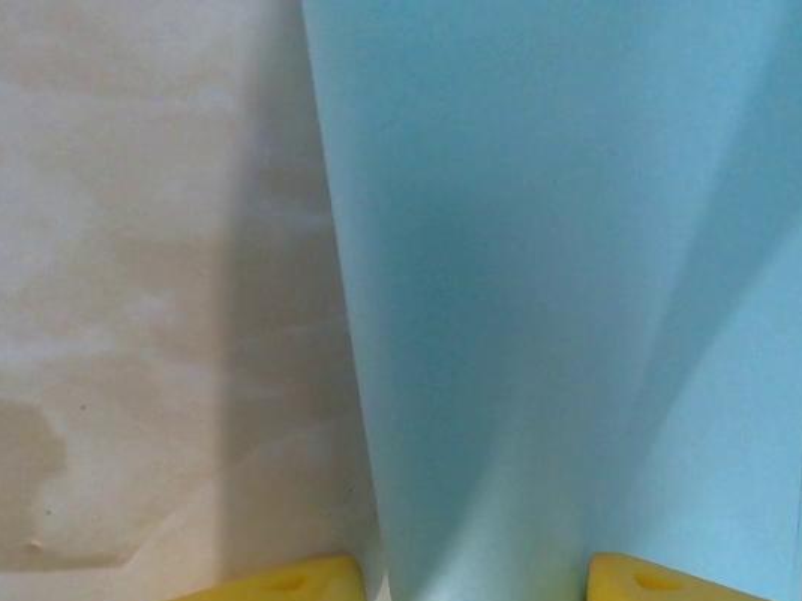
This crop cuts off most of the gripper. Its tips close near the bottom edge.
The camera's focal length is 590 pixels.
Depth-wise, along the approach, the paper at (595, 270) lies in front of the fingers by 19mm.
Getting the TCP in line with the paper takes 19mm right and 45mm up.
